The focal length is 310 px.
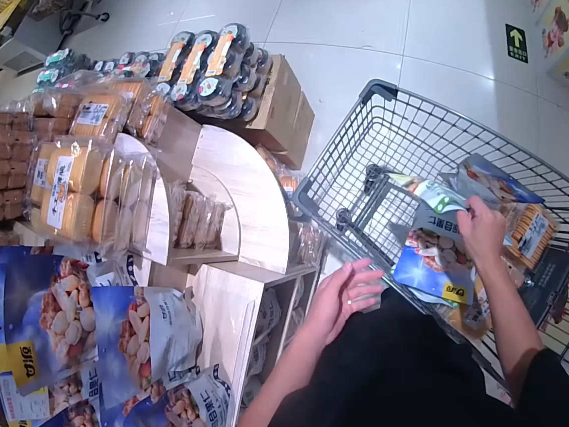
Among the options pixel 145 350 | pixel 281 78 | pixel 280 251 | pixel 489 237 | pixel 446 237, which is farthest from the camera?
pixel 281 78

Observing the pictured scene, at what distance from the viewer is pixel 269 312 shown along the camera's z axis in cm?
86.5

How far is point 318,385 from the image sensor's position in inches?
19.33

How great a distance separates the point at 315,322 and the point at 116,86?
726mm

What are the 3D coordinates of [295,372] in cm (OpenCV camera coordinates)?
(1.3, 22.2, 39.2)

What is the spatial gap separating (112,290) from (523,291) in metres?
0.915

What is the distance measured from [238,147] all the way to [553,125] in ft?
4.790

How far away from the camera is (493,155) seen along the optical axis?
57.7cm

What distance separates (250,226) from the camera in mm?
877

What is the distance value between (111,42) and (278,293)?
6.663 feet

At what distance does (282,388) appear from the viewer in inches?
15.09

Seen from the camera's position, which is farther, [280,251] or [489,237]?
[280,251]

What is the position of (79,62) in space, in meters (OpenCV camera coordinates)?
(-0.852, -0.645, 0.954)

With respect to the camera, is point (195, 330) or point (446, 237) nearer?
point (195, 330)

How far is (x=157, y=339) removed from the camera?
521 mm

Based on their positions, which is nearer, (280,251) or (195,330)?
(195,330)

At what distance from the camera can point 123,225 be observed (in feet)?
1.669

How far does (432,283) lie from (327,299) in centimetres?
38.9

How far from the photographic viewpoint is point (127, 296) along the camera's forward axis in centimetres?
47.5

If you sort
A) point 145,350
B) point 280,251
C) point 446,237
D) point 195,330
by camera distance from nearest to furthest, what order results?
1. point 145,350
2. point 195,330
3. point 446,237
4. point 280,251

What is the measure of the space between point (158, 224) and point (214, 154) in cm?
41.4

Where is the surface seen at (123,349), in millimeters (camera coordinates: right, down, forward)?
(-285, 228, 445)

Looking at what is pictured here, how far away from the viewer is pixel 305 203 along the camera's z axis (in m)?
0.662
